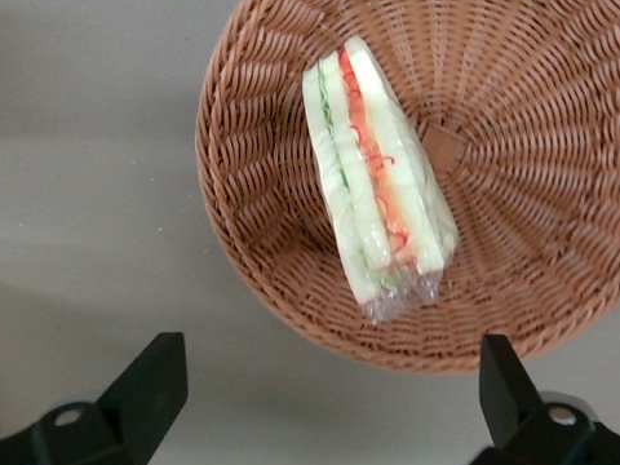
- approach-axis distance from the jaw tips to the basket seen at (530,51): 0.168 meters
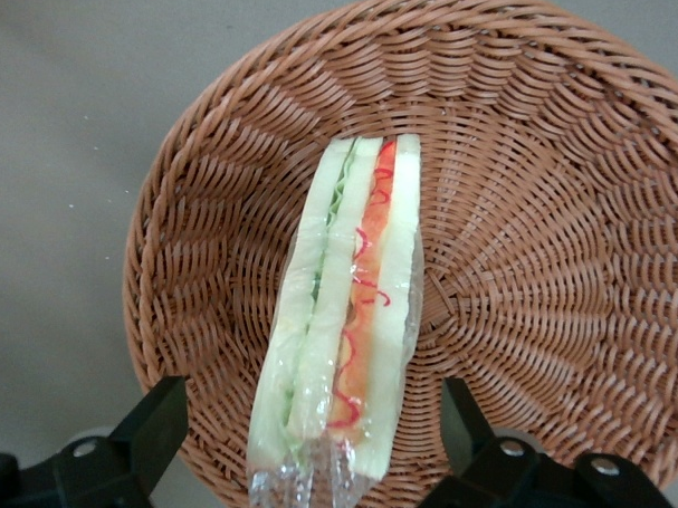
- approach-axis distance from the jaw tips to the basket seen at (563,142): 0.071 meters
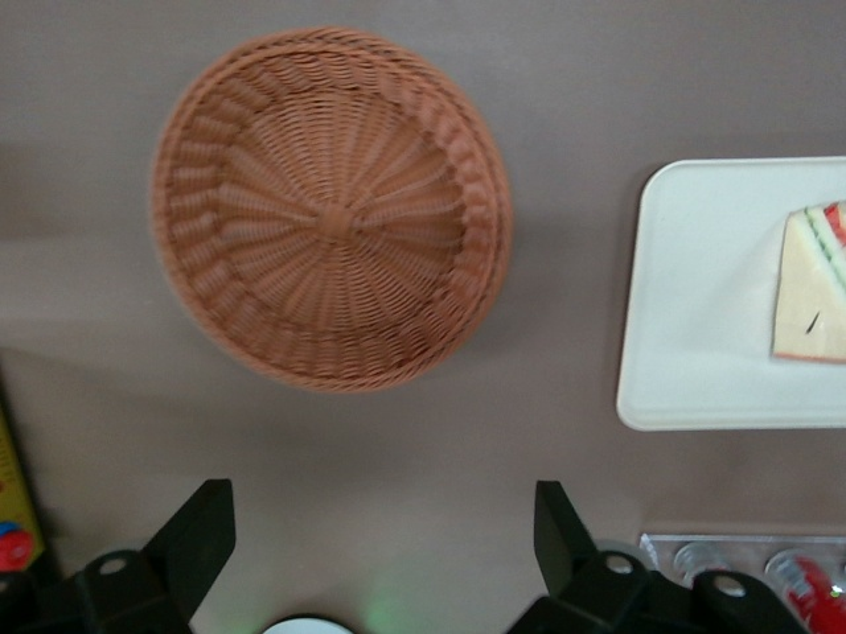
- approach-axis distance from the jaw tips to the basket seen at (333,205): 0.301 meters
